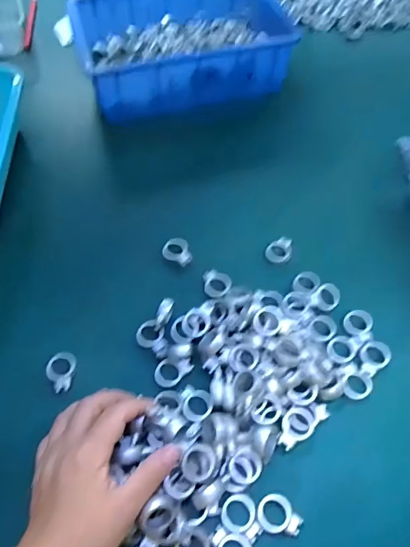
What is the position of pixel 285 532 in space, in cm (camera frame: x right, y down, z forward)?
(6.2, 20.1, 32.2)

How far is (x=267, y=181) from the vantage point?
0.593 metres

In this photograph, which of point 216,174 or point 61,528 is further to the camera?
point 216,174

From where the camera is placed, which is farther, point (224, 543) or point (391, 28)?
point (391, 28)

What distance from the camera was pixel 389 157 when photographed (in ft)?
1.924

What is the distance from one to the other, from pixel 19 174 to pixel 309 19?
55.7 centimetres

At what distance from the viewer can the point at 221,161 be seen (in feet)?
2.002

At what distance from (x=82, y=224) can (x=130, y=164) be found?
124 millimetres

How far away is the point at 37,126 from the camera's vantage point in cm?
59.4

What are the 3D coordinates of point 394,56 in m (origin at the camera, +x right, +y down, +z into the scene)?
(0.324, -0.371, 0.728)

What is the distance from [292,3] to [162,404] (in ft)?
2.362

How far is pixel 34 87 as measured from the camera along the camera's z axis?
649mm

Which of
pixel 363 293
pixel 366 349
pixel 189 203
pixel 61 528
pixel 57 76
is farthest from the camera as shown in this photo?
pixel 57 76

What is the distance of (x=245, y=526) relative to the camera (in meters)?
0.323

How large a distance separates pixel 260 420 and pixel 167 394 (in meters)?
0.086

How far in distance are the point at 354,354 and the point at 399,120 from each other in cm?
52.8

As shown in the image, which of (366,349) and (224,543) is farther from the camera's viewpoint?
(366,349)

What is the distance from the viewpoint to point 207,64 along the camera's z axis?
569mm

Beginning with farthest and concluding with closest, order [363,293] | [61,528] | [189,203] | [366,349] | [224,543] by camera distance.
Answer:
[189,203] → [363,293] → [366,349] → [224,543] → [61,528]

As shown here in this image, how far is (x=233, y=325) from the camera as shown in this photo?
405 millimetres

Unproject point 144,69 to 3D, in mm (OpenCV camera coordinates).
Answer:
(-79, -264, 554)

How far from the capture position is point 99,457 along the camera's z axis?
1.003 ft

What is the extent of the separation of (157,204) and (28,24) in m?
0.433
